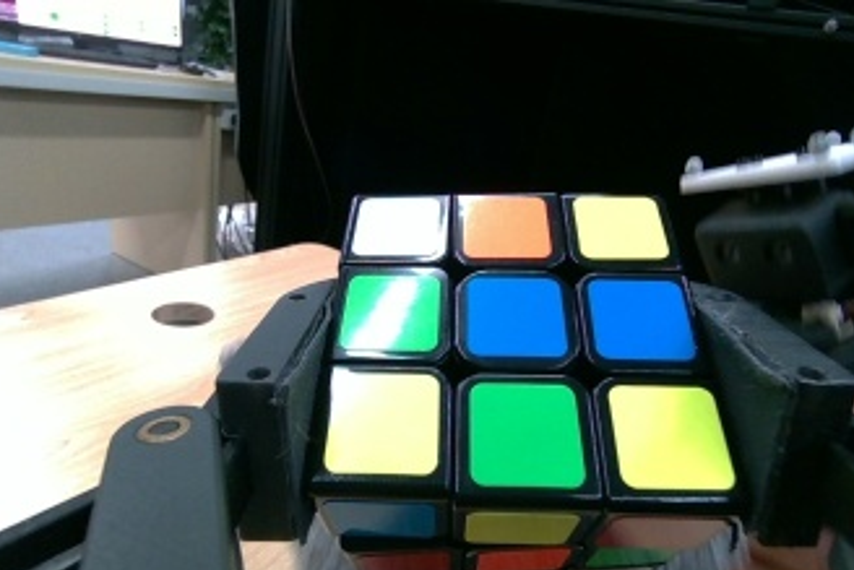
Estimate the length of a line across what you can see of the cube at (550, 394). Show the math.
True span ≈ 5.5 cm
Opposite edges: (322, 399), (712, 391)
Apparent span = √((712 − 322)² + (399 − 391)²) = 390 px
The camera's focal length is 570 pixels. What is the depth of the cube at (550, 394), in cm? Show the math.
Distance = focal length × true span ÷ apparent span = 570 × 5.5 ÷ 390 = 8.0 cm
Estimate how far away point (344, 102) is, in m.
1.485
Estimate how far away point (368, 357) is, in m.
0.085
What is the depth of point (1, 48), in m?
1.365
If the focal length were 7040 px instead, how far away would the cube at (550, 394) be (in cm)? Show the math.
Distance = focal length × true span ÷ apparent span = 7040 × 5.5 ÷ 390 = 99.3 cm
